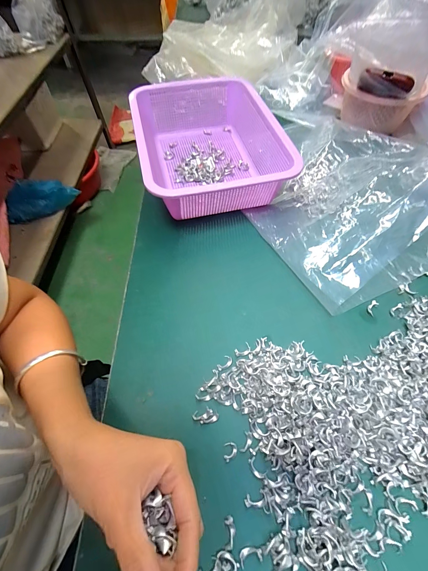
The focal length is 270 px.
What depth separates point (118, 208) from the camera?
1.459m

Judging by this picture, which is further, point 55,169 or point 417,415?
point 55,169

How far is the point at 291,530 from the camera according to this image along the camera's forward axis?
23.3 centimetres

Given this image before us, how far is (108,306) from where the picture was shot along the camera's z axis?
3.911 ft

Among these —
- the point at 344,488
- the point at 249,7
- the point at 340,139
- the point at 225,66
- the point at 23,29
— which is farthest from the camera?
the point at 23,29

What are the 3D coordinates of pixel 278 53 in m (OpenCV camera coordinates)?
(0.139, -0.498, 0.584)

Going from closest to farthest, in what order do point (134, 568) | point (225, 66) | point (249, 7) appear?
1. point (134, 568)
2. point (225, 66)
3. point (249, 7)

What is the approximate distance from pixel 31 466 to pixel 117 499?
0.099 meters

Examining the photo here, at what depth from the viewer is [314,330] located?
0.335 metres

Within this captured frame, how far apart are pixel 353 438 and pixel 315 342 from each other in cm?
10.3

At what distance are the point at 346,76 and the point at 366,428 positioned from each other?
58.0cm

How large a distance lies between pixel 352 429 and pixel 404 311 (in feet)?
0.552

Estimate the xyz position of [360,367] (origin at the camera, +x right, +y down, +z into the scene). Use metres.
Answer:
(0.164, 0.091, 0.303)

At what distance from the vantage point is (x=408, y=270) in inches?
14.66

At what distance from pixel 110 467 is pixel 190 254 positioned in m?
0.278

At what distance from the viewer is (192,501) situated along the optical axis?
178 millimetres

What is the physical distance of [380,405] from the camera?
277mm

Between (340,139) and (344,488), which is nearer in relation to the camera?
(344,488)

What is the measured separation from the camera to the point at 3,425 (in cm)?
19.7

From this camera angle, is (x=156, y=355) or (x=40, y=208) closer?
(x=156, y=355)

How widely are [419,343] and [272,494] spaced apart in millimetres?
223

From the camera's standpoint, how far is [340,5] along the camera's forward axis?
0.494 meters

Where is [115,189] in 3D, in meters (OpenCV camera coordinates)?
(-0.529, -0.513, 1.459)
